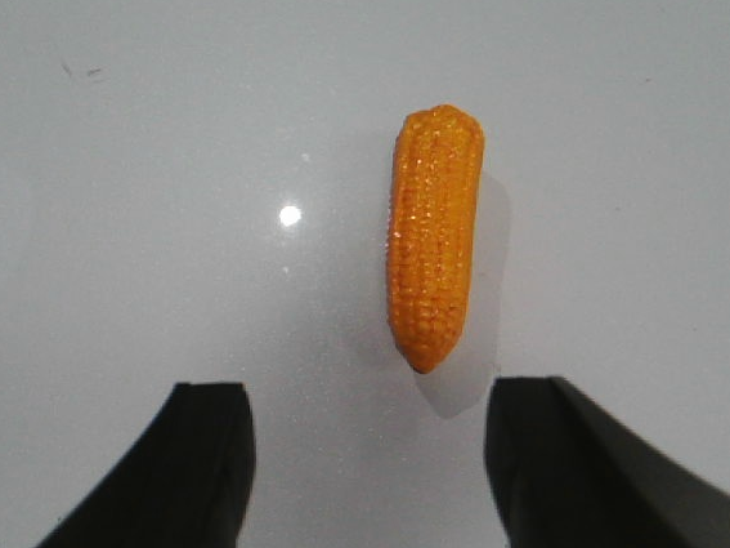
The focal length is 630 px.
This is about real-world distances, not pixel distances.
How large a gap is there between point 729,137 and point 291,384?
0.857ft

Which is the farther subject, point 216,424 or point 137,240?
point 137,240

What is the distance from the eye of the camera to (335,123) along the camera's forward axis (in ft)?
1.248

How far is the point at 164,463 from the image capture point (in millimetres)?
89

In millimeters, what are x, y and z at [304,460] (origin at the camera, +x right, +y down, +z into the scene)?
(-29, 89, 305)

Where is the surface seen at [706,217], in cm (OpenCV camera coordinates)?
(17.0, -2.8, 32.1)

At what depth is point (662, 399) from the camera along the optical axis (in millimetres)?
292

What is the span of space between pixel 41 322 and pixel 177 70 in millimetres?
182

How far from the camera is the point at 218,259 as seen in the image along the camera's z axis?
0.355m

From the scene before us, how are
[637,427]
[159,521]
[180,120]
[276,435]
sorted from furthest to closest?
1. [180,120]
2. [276,435]
3. [637,427]
4. [159,521]

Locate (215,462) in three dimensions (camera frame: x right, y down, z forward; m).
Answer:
(-0.021, 0.026, 0.089)

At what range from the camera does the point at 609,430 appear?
9.2cm

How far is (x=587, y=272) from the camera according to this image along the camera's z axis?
0.320 m

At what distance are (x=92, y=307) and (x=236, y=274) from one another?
8.3 cm

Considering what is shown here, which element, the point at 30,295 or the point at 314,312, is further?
the point at 30,295

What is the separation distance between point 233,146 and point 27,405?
18.3 cm

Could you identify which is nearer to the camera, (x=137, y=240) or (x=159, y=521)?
(x=159, y=521)

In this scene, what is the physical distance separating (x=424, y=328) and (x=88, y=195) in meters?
0.231

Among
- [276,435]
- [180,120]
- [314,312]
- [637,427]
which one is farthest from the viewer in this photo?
[180,120]

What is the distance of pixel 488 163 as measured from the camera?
0.353m

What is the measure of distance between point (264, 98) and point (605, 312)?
0.776 feet

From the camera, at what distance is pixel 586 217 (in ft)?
1.088

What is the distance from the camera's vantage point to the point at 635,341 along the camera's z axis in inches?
11.94
